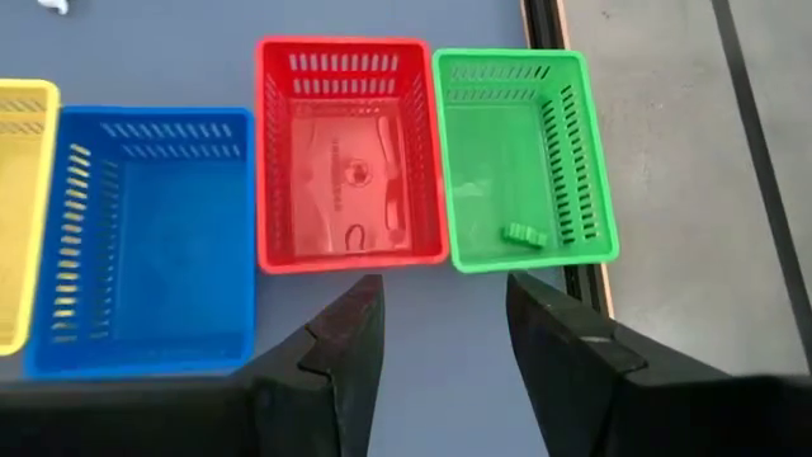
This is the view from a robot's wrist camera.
Prompt: Gripper needs to go left or right to reach the green basket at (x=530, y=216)?
Response: right

Prompt: If the end effector travels 43cm straight along where it's pointed, does it stop short of the green basket?
Response: no

